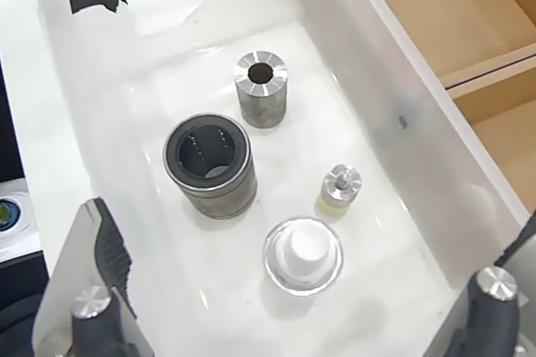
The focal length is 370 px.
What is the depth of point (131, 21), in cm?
26.4
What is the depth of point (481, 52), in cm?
33.0
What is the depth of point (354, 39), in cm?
26.3
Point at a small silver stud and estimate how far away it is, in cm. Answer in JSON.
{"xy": [340, 184], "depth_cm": 23.6}
